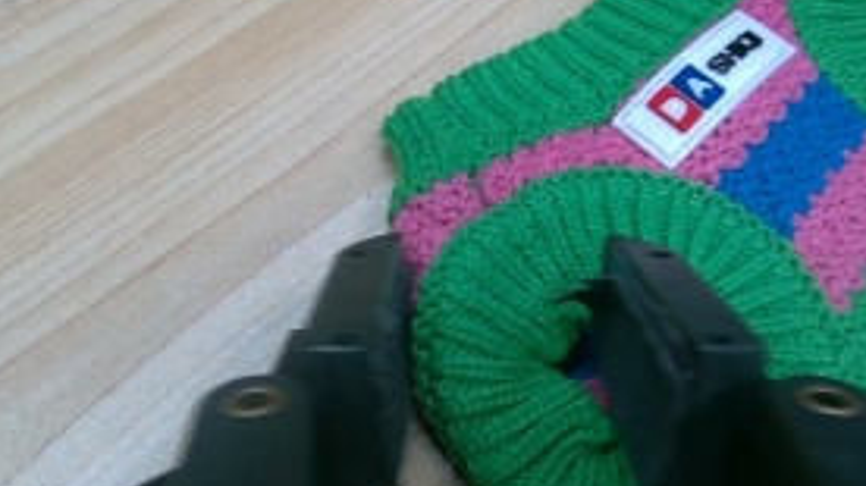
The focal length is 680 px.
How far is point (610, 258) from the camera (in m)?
0.096
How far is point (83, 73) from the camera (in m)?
0.133
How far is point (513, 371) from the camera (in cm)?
9.3
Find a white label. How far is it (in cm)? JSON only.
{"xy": [726, 64], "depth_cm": 13.0}
